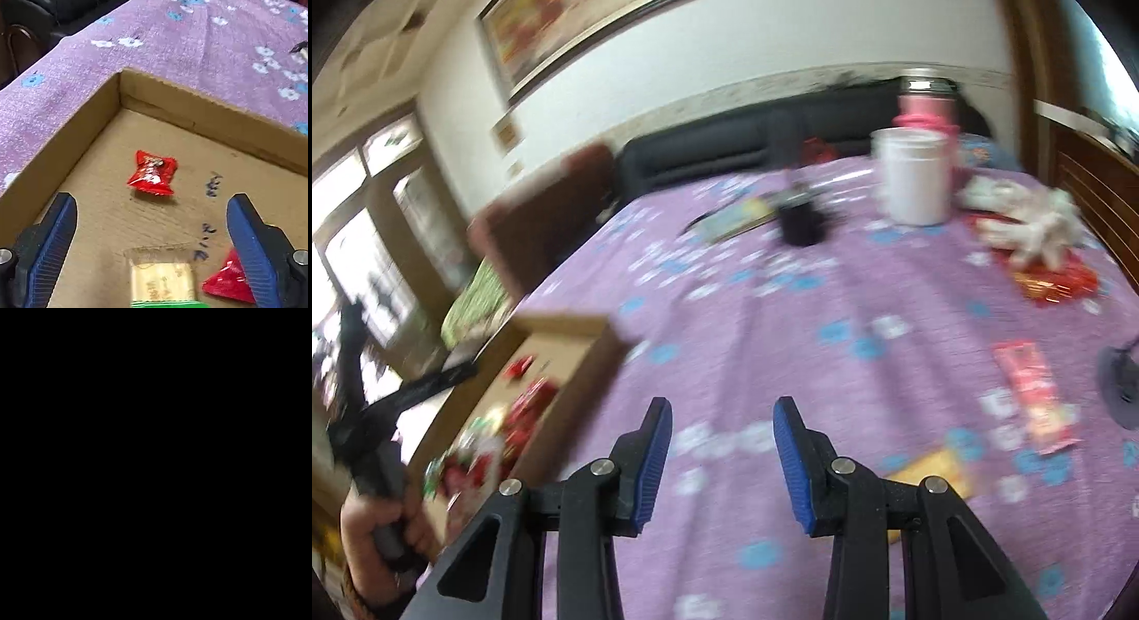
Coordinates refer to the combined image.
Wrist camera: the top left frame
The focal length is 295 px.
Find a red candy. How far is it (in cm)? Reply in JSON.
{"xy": [151, 172], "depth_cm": 19.5}
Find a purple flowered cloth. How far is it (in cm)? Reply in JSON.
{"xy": [107, 49], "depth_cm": 31.5}
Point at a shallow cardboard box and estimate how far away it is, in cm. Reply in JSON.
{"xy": [233, 120], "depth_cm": 22.6}
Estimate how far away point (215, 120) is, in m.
0.232
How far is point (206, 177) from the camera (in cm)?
21.5
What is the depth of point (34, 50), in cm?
117.9
